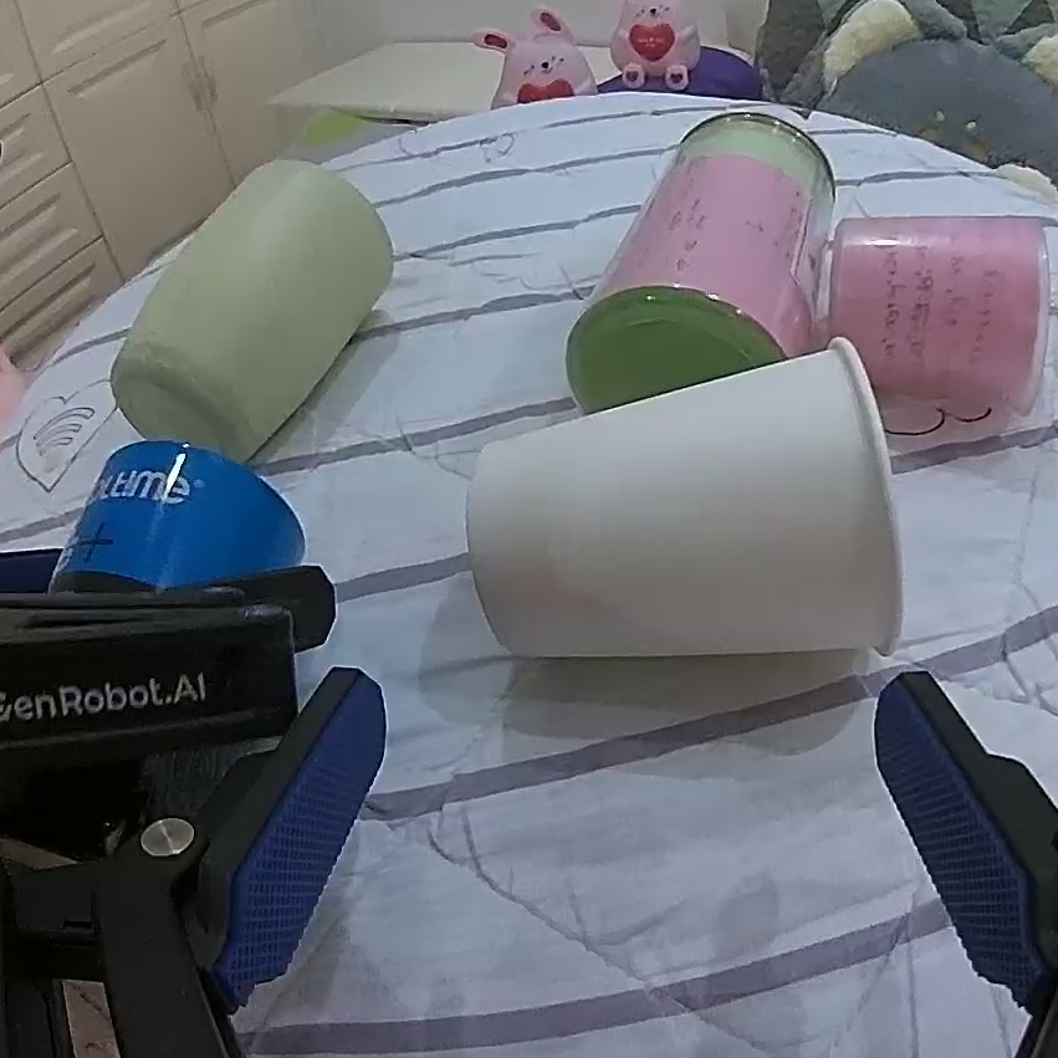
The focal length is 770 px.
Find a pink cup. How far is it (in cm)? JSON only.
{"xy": [940, 301], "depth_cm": 21.0}
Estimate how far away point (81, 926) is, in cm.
5.7
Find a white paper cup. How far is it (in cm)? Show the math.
Position in the image: (726, 514)
Edge pixels: (469, 541), (889, 492)
Size in the image = sqrt((889 - 469)^2 + (541 - 492)^2) = 423 px
Actual size ≈ 8.5 cm
Distance = focal length * actual size / size in the image = 770 * 8.5 / 423 = 15.5 cm
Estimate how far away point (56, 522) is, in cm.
23.4
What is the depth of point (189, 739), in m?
0.094
